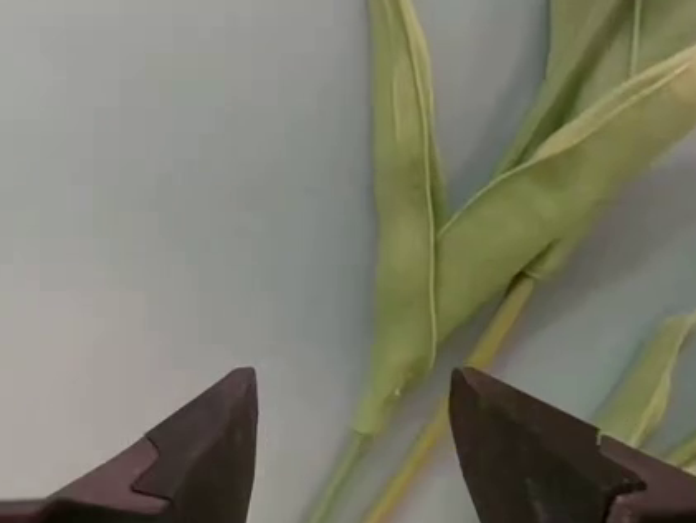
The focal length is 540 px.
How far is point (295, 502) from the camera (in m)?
0.148
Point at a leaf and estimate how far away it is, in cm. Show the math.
Pixel: (541, 199)
Edges: (587, 110), (638, 172)
Span in the image = sqrt((638 - 587)^2 + (172 - 110)^2) = 80 px
Real span: about 1.7 cm
Depth = focal length * real span / span in the image = 540 * 1.7 / 80 = 11.5 cm
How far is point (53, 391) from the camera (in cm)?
14.6
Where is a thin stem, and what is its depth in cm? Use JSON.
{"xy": [357, 446], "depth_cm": 14.2}
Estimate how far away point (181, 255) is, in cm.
13.4
